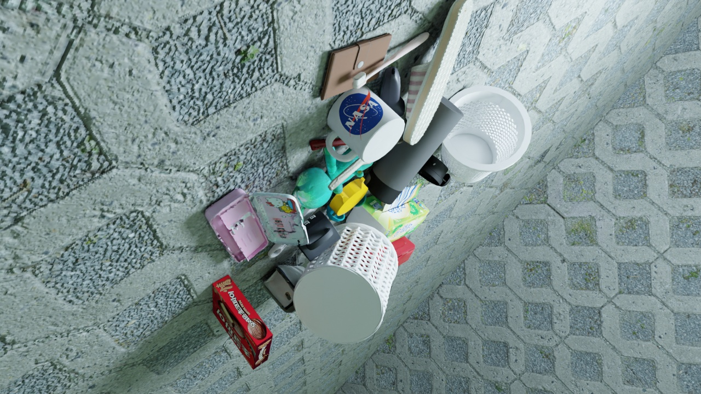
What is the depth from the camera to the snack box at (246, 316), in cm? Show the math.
Edge pixels: (212, 283), (267, 359)
Actual size across the line of sight ≈ 18.8 cm
Apparent size = √((267 - 212)² + (359 - 283)²) = 94 px
Focal length ≈ 500 px
Depth = focal length × actual size / apparent size = 500 × 18.8 / 94 = 100.0 cm
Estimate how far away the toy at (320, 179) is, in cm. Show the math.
Edge pixels: (334, 157), (305, 217)
Actual size across the line of sight ≈ 11.9 cm
Apparent size = √((334 - 305)² + (217 - 157)²) = 67 px
Depth = focal length × actual size / apparent size = 500 × 11.9 / 67 = 88.8 cm
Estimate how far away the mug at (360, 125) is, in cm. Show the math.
Edge pixels: (327, 124), (405, 124)
Actual size across the line of sight ≈ 12.7 cm
Apparent size = 405 - 327 = 78 px
Depth = focal length × actual size / apparent size = 500 × 12.7 / 78 = 81.4 cm
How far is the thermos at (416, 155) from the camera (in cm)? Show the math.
Edge pixels: (453, 105), (372, 194)
Actual size across the line of sight ≈ 25.1 cm
Apparent size = √((453 - 372)² + (194 - 105)²) = 120 px
Depth = focal length × actual size / apparent size = 500 × 25.1 / 120 = 104.6 cm
